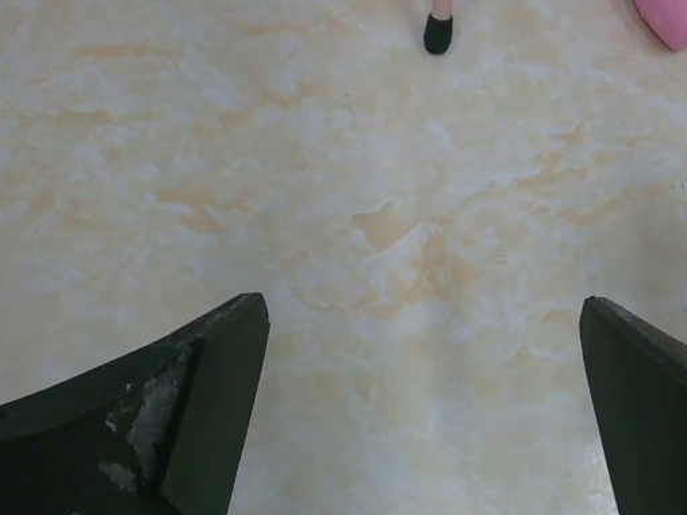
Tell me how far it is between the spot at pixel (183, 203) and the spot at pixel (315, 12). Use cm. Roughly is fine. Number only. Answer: 17
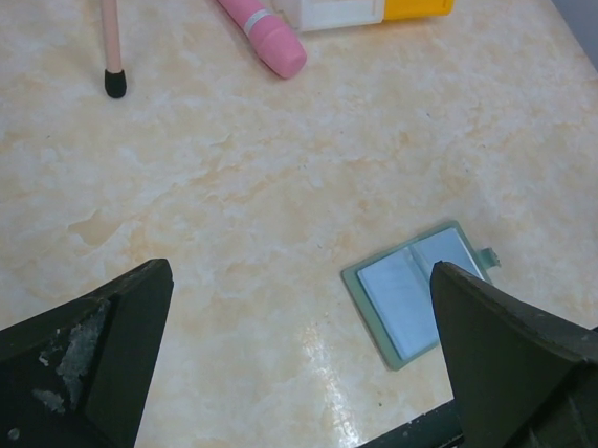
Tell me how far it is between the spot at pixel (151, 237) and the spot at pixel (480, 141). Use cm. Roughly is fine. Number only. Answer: 42
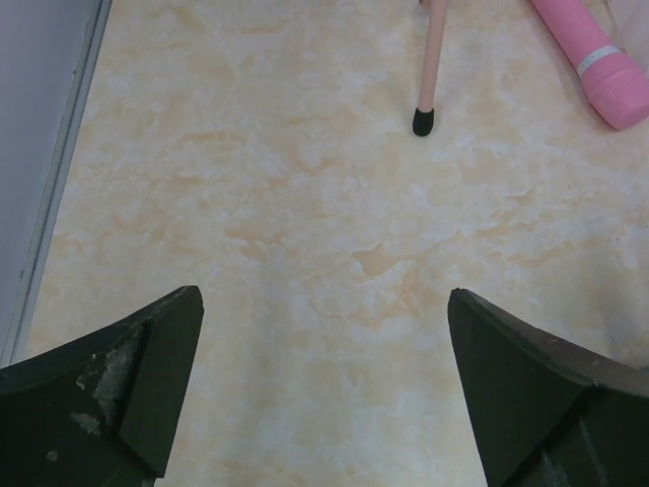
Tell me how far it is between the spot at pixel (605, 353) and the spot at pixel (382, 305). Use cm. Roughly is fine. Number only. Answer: 18
